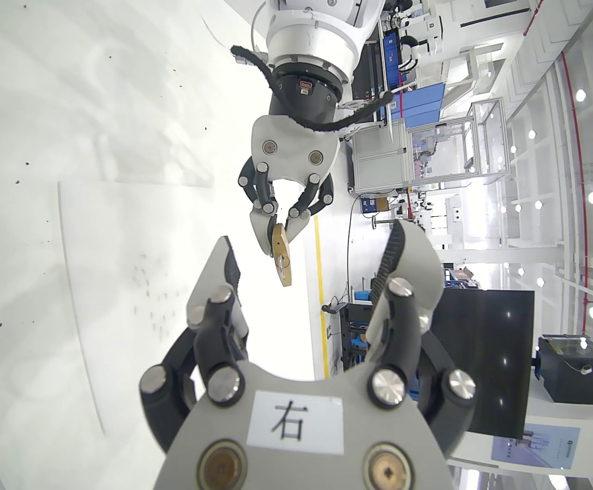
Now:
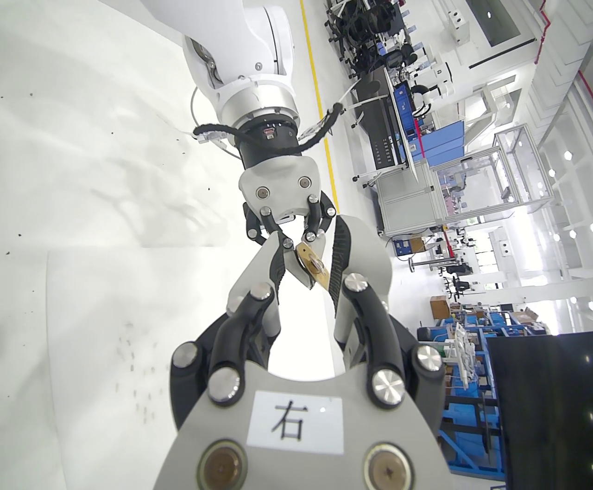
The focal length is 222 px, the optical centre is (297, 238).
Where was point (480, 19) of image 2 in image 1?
out of view
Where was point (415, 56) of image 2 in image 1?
[410, 3]
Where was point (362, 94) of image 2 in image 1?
hidden
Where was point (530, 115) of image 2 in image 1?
[507, 89]
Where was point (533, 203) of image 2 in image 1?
[491, 176]
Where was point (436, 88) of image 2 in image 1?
[426, 43]
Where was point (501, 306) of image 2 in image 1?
[444, 264]
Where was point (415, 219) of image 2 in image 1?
[384, 179]
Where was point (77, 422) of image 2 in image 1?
[101, 341]
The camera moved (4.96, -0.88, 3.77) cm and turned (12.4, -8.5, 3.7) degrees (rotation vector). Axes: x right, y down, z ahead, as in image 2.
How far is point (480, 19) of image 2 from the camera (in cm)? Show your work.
Same point in image 1: out of view, so can't triangulate
Depth by eye: about 441.9 cm
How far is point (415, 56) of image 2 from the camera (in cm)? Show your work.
Same point in image 1: (410, 3)
Lens distortion: too large to triangulate
Depth by eye: about 398.9 cm
